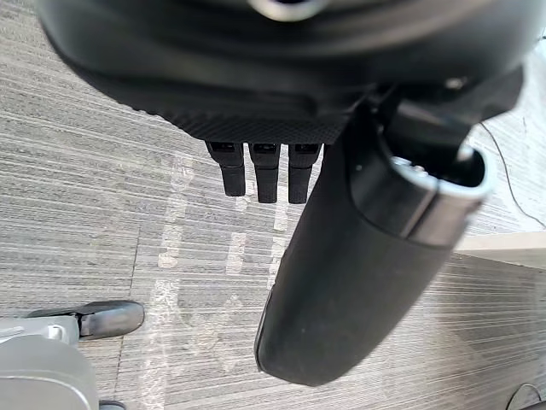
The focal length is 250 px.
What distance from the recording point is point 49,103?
50.8 centimetres

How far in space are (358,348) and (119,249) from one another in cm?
60.0

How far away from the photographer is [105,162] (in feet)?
1.788

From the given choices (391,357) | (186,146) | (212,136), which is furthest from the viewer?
(391,357)

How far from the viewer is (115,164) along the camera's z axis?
554 mm

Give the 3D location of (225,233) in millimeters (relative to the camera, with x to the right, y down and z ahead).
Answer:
(-155, 43, 656)

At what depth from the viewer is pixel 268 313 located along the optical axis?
0.084 metres

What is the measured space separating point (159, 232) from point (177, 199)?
0.285 ft

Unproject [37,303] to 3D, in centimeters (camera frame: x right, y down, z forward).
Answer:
(-46.4, 16.3, 46.8)

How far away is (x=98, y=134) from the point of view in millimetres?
544

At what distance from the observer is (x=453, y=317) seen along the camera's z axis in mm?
1093

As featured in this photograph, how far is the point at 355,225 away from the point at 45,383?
336 millimetres

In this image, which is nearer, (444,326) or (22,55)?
(22,55)

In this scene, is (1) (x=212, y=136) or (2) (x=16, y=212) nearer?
(1) (x=212, y=136)

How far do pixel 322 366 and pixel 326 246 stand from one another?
4.4 cm

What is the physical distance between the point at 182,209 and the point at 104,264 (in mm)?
193

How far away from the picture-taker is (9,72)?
479 millimetres

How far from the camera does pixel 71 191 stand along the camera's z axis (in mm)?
511

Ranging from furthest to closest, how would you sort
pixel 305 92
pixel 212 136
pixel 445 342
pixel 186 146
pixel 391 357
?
pixel 445 342, pixel 391 357, pixel 186 146, pixel 212 136, pixel 305 92

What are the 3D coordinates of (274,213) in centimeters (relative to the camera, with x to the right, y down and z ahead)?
(-3.2, -0.9, 73.3)

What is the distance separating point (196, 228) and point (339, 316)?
60.2cm

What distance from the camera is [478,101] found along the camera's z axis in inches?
1.87
